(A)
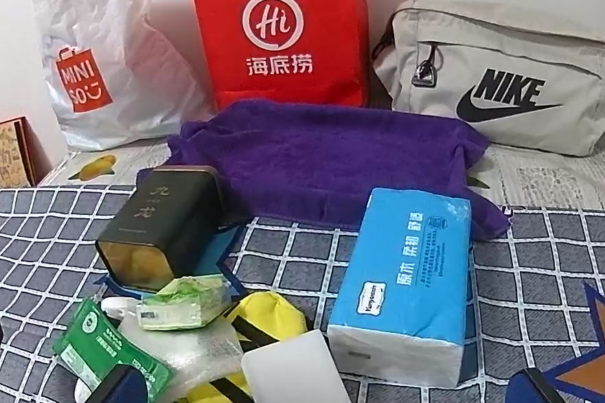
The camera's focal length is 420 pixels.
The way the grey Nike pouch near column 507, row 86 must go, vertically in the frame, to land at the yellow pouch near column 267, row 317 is down.
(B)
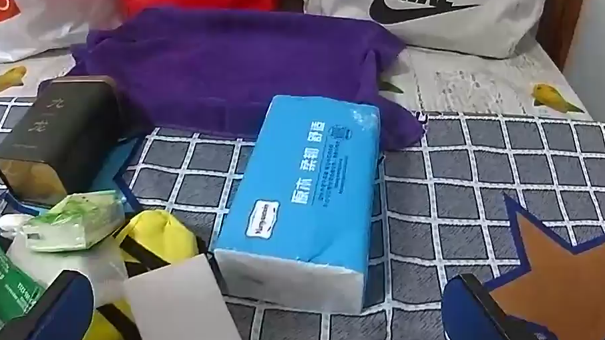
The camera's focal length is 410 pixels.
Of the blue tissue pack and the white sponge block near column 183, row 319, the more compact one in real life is the white sponge block.
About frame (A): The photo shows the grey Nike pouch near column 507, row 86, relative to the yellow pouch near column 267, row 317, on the right.
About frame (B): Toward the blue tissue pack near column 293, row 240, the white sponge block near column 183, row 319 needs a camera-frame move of 61 millimetres right, 41 millimetres up and 20 millimetres forward.
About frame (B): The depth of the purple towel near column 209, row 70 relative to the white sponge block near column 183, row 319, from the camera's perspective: farther.
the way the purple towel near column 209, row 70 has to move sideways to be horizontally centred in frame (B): right.
